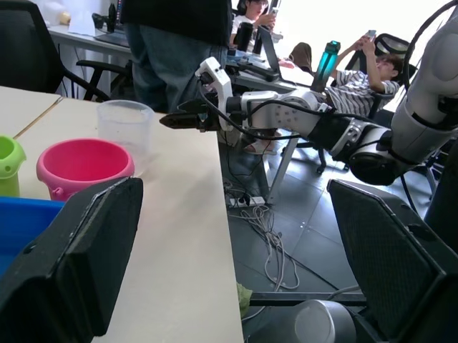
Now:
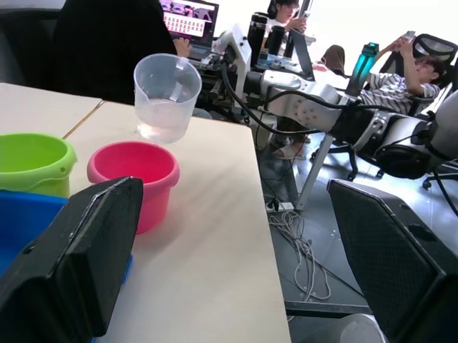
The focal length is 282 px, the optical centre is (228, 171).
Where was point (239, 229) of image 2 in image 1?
[196, 223]
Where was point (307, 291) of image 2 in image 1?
[277, 282]
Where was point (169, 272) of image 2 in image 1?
hidden
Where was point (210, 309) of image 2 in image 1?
[162, 301]
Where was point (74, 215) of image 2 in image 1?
on the gripper
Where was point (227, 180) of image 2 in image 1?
[187, 176]
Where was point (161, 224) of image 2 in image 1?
hidden
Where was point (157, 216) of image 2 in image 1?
hidden
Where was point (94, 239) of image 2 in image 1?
on the gripper
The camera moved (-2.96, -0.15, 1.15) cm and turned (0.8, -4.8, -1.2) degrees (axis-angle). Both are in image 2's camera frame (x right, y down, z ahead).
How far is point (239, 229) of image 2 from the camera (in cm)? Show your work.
Same point in image 1: (196, 223)
Lens distortion: small
Without the rotation = (196, 223) rotated by (-0.8, 4.8, 1.2) degrees = (219, 226)
Parallax in x = 219 − 239 = -20 px
Pixels from centre = 219 − 228 = -9 px
Depth = (focal length × move right − pixels from centre × move ahead) / parallax = (282 × (-2.96) − (-9) × 1.15) / (-20) = (-834.72 − (-10.35)) / (-20) = -824.37 / (-20) = 41.2 cm
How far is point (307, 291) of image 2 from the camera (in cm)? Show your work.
Same point in image 1: (277, 282)
Lens distortion: small
Without the rotation = (277, 282) rotated by (-0.8, 4.8, 1.2) degrees = (300, 290)
Parallax in x = 300 − 307 = -7 px, too small to triangulate
Depth by eye ≈ 114.7 cm
